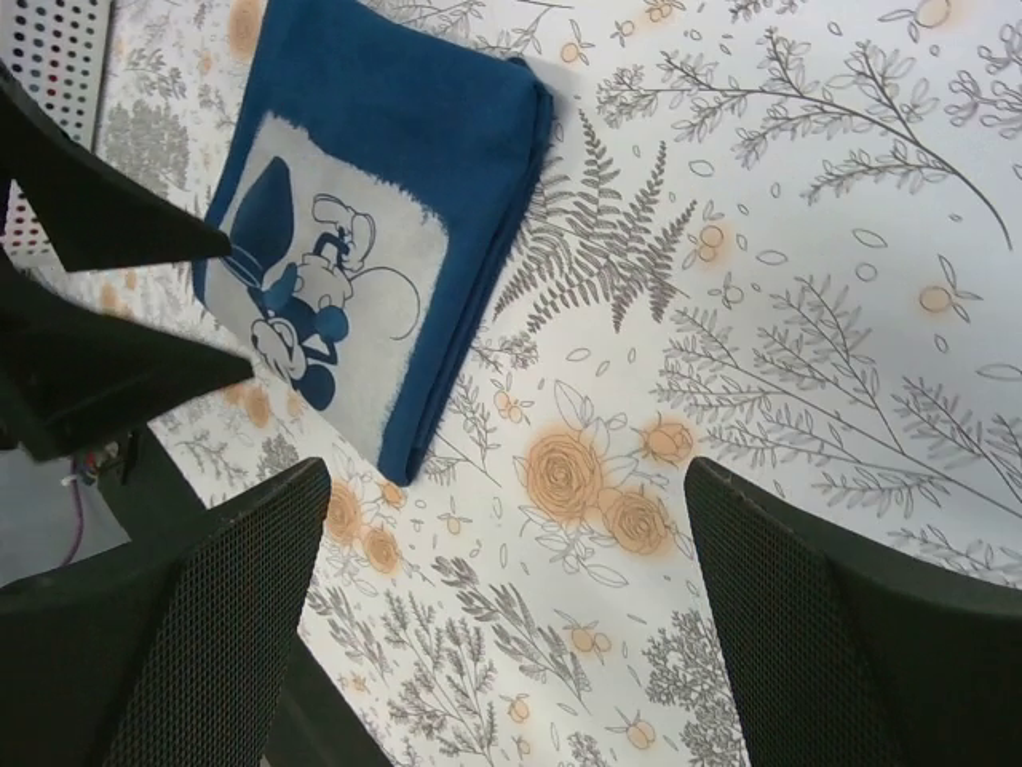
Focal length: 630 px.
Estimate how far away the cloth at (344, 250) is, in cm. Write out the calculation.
Actual size ≈ 19.6 cm
Opposite edges: (295, 387), (423, 36)
Apparent size = sqrt((423 - 295)^2 + (387 - 36)^2) = 374 px
Distance = focal length * actual size / apparent size = 630 * 19.6 / 374 = 33.0 cm
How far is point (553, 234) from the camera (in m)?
0.285
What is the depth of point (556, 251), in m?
0.285
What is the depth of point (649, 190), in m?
0.256
